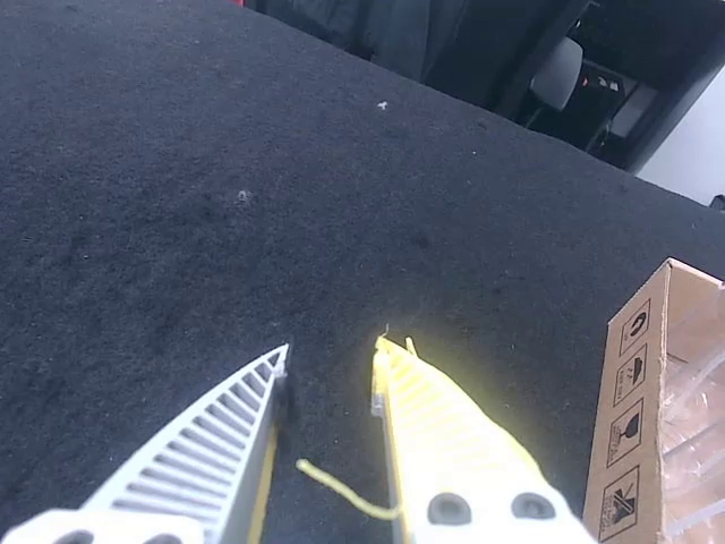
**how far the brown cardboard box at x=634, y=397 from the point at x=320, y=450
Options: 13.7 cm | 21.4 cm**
13.7 cm

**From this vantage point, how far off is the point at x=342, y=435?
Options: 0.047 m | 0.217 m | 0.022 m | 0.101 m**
0.217 m

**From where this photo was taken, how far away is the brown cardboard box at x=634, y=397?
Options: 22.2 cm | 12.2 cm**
22.2 cm

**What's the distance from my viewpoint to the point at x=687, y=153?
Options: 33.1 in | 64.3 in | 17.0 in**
64.3 in

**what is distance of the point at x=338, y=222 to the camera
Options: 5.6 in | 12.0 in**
12.0 in

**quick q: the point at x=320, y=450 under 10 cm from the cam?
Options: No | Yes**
No

